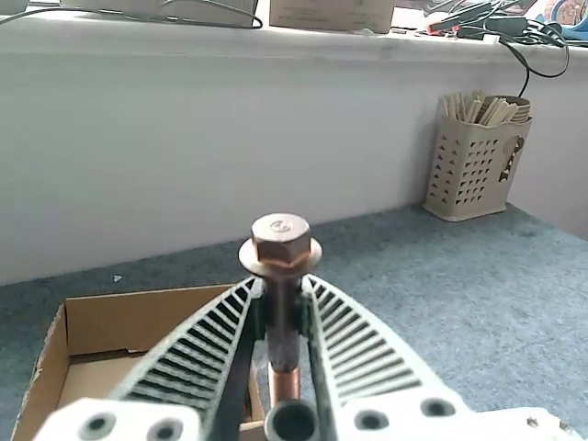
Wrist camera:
So how far away from us is the spot at column 159, row 101 in this picture?
Options: 45.6 cm | 65.7 cm | 31.6 cm
45.6 cm
So how far away from us is the bolt at column 280, row 247 in this picture?
Options: 10.9 cm | 2.6 cm | 5.3 cm
10.9 cm
So how far away from us is the spot at column 235, row 356 in this picture?
Options: 4.7 cm | 9.9 cm
9.9 cm
So how far away from us is the spot at column 428, row 31 in this picture?
Options: 95.5 cm | 65.3 cm
65.3 cm
So how far away from us is the spot at column 32, row 130 in this picture?
Options: 10.4 cm | 41.1 cm | 81.4 cm | 20.7 cm
41.1 cm
